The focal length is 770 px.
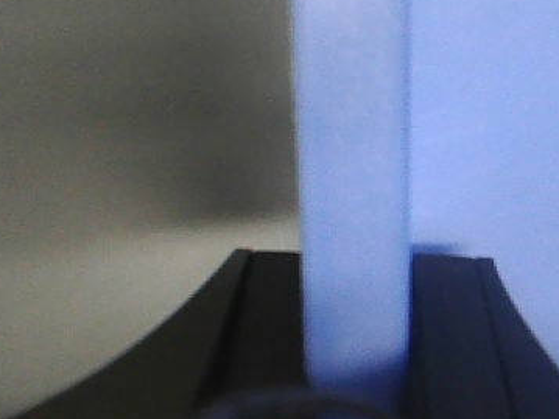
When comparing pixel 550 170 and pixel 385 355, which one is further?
pixel 550 170

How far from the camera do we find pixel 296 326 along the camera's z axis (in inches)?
3.65

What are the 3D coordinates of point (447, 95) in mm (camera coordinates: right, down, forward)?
(30, -20, 134)

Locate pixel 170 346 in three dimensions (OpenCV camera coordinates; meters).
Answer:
(-0.012, 0.015, 0.086)

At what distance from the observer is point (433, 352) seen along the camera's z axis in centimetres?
8.5

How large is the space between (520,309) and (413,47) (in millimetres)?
57

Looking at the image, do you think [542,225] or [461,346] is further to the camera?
[542,225]

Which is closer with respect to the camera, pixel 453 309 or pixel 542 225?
pixel 453 309

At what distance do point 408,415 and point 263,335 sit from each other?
0.75 inches

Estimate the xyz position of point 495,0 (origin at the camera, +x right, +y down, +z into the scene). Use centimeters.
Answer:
(3.8, -3.6, 13.0)

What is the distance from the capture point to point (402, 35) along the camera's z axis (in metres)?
0.073

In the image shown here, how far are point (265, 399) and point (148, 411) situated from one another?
13mm

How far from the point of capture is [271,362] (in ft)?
0.288

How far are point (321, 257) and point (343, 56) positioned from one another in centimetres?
2.2

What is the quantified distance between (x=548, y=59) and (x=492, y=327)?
62mm

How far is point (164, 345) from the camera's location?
0.087 metres

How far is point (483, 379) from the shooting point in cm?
8.1

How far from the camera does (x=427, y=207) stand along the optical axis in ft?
0.483

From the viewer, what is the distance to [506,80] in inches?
5.22

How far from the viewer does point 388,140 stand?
77 millimetres

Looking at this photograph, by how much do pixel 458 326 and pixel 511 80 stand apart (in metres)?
0.060
